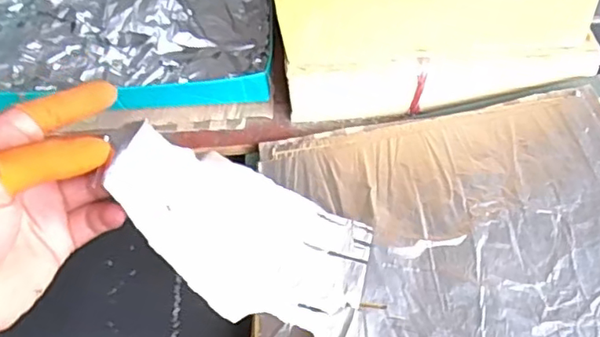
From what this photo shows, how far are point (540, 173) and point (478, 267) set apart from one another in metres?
0.09

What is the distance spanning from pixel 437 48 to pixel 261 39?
180mm

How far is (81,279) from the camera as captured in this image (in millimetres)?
448

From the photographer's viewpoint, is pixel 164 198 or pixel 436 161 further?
pixel 436 161

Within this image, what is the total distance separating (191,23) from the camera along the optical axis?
0.55 meters

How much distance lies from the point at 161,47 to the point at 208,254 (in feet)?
0.89

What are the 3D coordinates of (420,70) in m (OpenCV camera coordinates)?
(0.103, -0.082, 0.469)

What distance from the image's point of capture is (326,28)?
1.451 feet

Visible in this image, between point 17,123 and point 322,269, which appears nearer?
point 17,123

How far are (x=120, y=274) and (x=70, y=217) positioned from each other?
0.14m

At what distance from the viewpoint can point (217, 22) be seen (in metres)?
0.56

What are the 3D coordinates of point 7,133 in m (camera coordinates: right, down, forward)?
(-0.143, -0.016, 0.300)

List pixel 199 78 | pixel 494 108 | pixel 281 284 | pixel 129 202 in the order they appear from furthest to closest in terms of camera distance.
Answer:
pixel 199 78 > pixel 494 108 > pixel 281 284 > pixel 129 202

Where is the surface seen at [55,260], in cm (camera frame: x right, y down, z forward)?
(-12.8, 5.0, 31.4)

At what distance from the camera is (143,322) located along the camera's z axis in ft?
1.40

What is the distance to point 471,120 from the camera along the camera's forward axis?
436mm

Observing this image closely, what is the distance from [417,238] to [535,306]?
0.294 feet

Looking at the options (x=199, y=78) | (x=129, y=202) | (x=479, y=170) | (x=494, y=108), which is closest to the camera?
(x=129, y=202)

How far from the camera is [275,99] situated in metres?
0.52

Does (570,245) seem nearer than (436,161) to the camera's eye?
Yes

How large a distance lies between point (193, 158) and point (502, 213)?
207mm

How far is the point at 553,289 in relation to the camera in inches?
13.08

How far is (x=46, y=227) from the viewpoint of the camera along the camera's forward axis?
31.3 centimetres
